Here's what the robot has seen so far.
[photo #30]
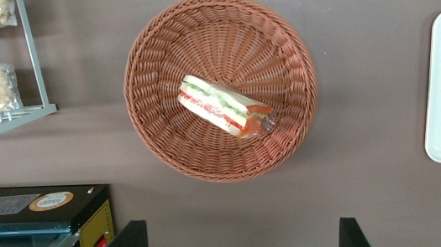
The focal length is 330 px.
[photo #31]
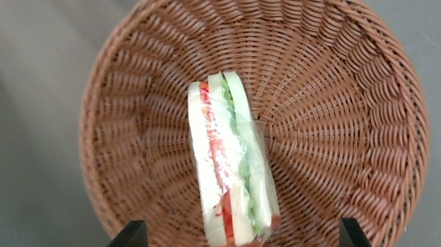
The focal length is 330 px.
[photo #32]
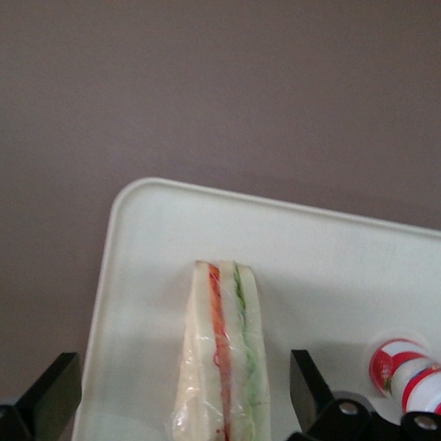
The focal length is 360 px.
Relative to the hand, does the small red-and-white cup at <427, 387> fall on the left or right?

Right!

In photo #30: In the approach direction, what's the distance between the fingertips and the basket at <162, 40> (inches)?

Around 14.3 in forward.

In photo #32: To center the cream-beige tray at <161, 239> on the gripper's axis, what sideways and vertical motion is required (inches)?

Roughly 1.0 in to the left and 0.8 in up.

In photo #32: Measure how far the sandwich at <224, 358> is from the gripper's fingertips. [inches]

3.1 in away.

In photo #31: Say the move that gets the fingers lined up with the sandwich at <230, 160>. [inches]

0.5 in to the left and 0.0 in up.

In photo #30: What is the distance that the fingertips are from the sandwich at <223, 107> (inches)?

Looks like 11.8 in.

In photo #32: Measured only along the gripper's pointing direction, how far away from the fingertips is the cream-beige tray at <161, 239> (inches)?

5.3 in forward.

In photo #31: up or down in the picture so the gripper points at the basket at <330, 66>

Shift up.

